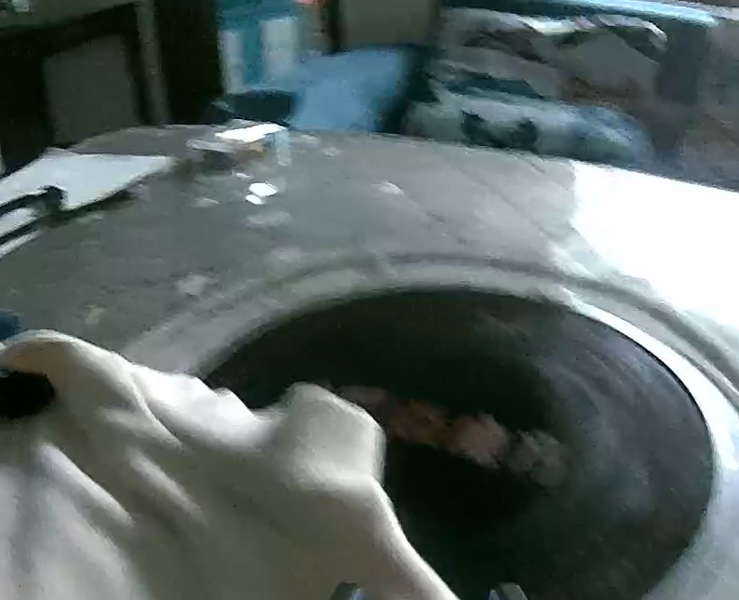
I'm trying to figure out if the spot at x=362, y=381 or the spot at x=720, y=203 is closer to the camera. Which?
the spot at x=362, y=381
How far apart, point to point, are the garment seen at x=128, y=515 and the spot at x=128, y=110? I need it in metres.
2.809 m
Is the spot at x=439, y=234 further away from the camera than the spot at x=7, y=53? (Y/N)
N
